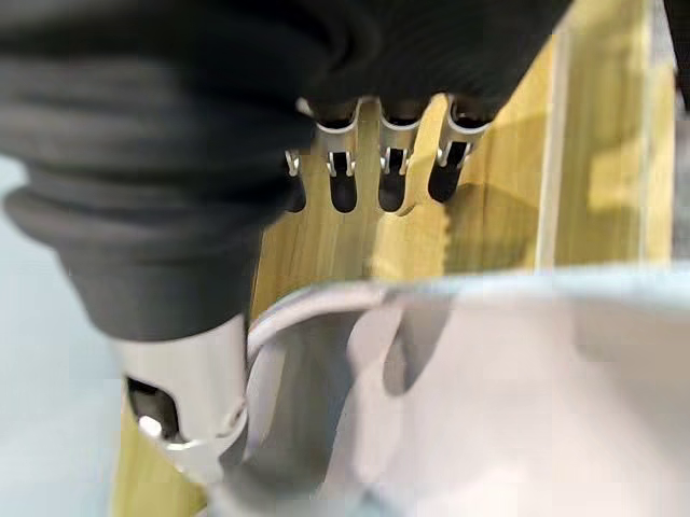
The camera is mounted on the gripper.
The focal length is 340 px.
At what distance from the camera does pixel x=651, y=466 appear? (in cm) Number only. 10.7
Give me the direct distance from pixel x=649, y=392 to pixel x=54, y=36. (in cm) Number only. 17.1
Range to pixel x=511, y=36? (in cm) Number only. 6.3
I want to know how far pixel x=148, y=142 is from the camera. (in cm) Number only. 4.5
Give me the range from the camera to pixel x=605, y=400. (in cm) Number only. 12.3
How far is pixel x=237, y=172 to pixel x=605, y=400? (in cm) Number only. 14.8
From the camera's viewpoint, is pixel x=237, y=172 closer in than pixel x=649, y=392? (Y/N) Y
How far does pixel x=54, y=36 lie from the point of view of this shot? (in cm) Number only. 3.8
